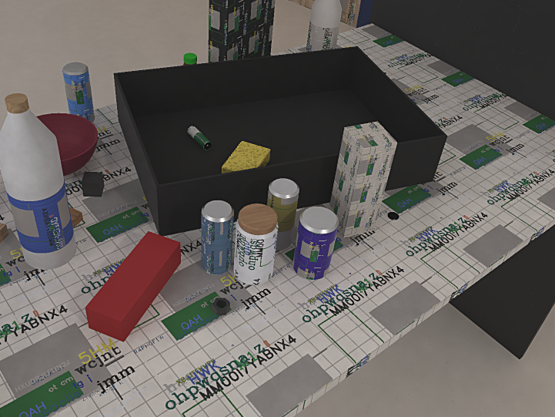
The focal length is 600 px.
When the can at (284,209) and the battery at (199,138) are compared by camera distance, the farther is the battery.
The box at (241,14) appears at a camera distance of 1.40 m.
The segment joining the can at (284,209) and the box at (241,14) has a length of 0.58 m.
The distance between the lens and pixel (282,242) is 1.10 m.
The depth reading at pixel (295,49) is 1.72 m.
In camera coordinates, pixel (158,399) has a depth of 0.87 m.
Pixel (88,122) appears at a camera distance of 1.25 m.
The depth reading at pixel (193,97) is 1.42 m.
